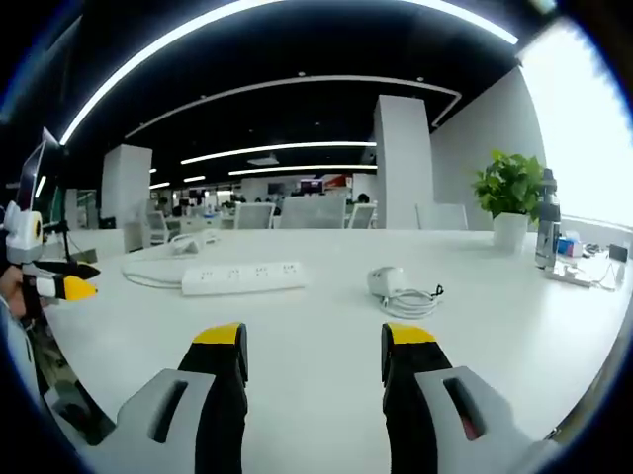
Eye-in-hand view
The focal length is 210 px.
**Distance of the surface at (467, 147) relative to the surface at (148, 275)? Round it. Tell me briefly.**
Approximately 3.4m.

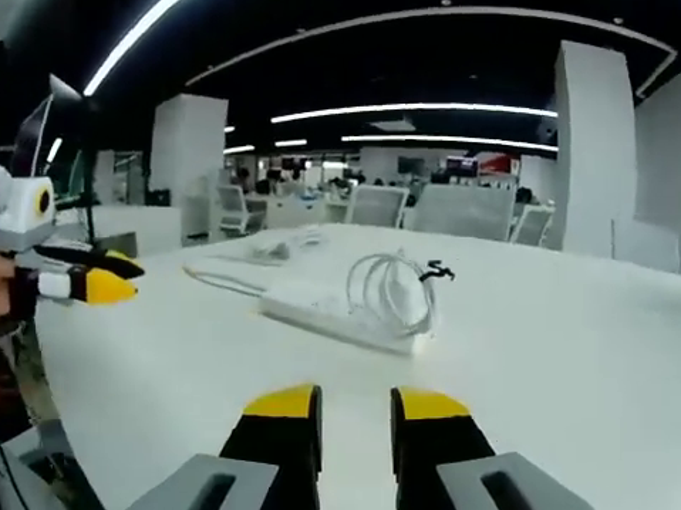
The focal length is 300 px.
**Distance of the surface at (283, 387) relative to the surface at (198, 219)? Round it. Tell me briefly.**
Approximately 4.4m.

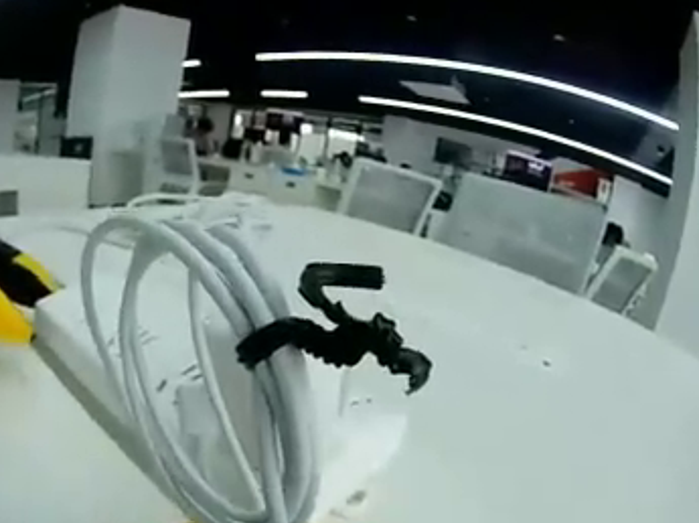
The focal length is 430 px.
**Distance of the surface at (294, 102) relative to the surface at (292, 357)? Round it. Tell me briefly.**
Approximately 5.3m.

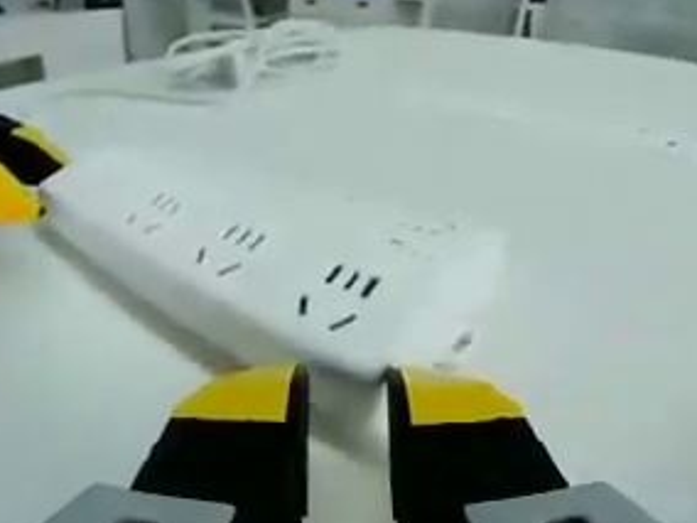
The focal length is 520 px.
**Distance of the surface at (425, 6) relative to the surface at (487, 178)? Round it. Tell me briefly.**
Approximately 1.6m.

